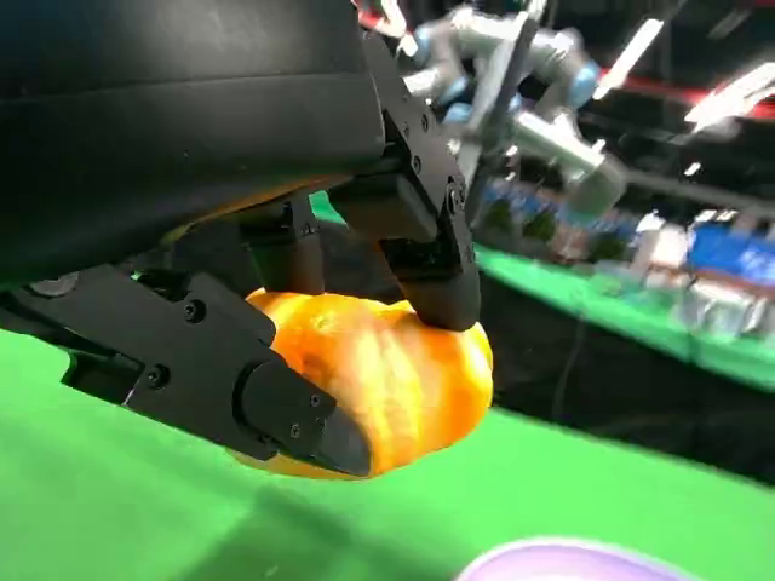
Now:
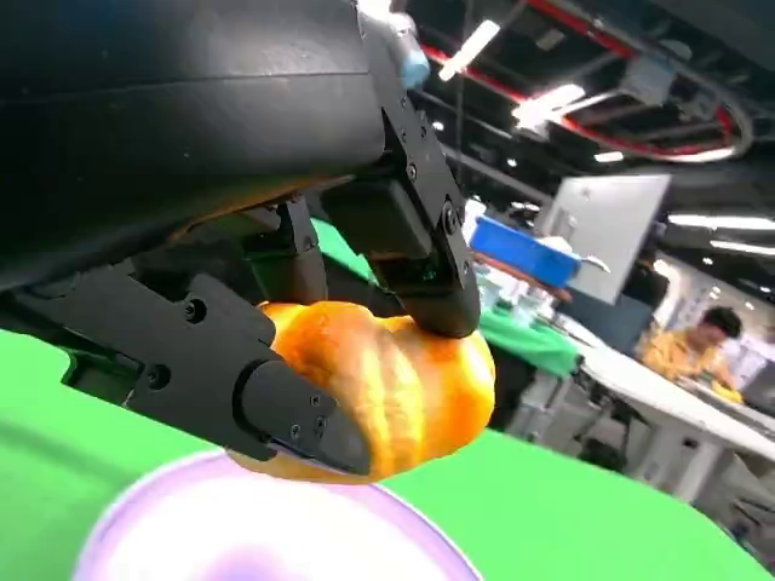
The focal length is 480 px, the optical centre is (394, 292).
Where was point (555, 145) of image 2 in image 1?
[746, 144]
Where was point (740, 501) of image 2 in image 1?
out of view
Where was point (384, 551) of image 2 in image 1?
out of view
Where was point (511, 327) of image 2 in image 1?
[763, 360]
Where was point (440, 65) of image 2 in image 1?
[599, 82]
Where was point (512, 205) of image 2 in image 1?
[699, 213]
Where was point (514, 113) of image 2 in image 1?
[688, 116]
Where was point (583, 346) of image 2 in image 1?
out of view
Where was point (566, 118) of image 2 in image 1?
[760, 106]
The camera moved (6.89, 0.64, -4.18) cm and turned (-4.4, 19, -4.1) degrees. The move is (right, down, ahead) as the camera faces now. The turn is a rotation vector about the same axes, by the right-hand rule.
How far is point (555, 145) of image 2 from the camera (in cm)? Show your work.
Same point in image 1: (746, 144)
Lens distortion: small
Without the rotation = (746, 144) rotated by (4.4, -19, 4.1) degrees = (557, 147)
Disparity in x = 557 - 555 = 2 px, too small to triangulate
Estimated depth ≈ 597.3 cm
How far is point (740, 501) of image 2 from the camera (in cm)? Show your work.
Same point in image 1: out of view, so can't triangulate
Estimated depth ≈ 265.1 cm
